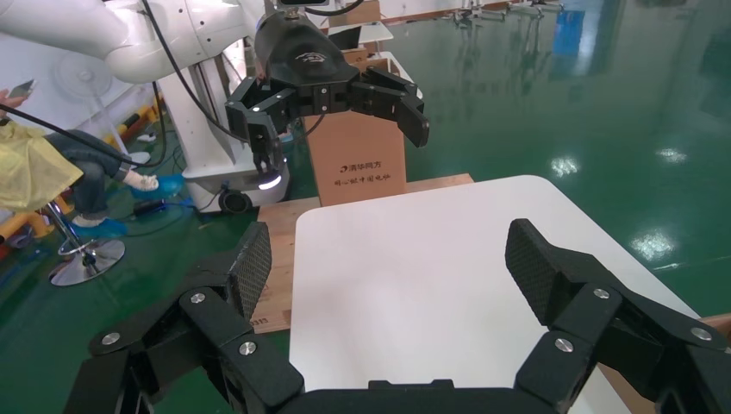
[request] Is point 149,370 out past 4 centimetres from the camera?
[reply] yes
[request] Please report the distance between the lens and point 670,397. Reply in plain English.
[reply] Measured from the camera, point 670,397 is 8.5 centimetres away.
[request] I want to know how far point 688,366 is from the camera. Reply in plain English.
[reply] Point 688,366 sits 8.0 centimetres from the camera.
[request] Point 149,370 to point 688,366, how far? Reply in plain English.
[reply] Point 149,370 and point 688,366 are 12.2 centimetres apart.
